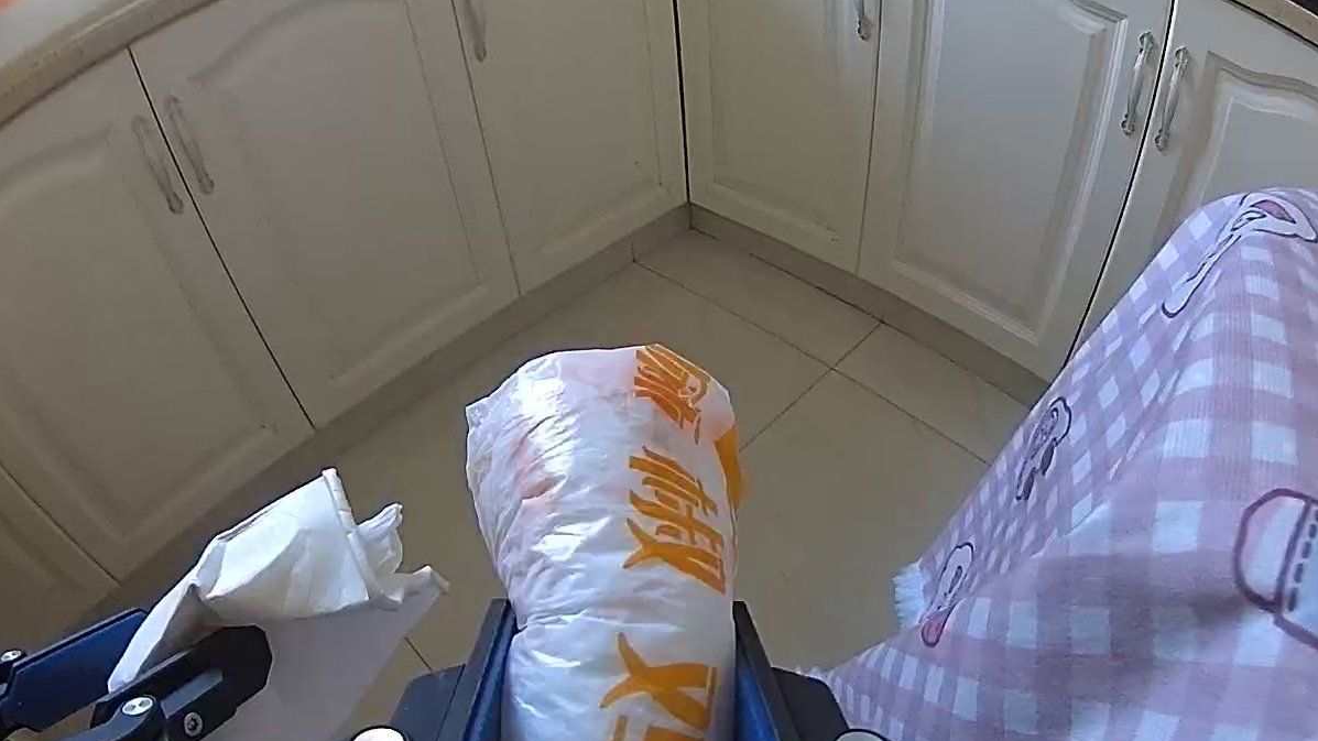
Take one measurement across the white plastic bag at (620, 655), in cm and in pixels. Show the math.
Real size ≈ 3.4 cm
Opposite edges: (511, 653), (732, 659)
Size in pixels = sqrt((732 - 511)^2 + (659 - 653)^2) = 221 px
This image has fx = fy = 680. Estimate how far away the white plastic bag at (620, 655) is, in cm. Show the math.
Depth = focal length * real size / size in pixels = 680 * 3.4 / 221 = 10.5 cm
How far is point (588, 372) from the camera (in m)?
0.13
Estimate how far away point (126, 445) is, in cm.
79.9
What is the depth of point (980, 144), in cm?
79.8
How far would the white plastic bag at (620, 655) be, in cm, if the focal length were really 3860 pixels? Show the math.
Depth = focal length * real size / size in pixels = 3860 * 3.4 / 221 = 59.4 cm
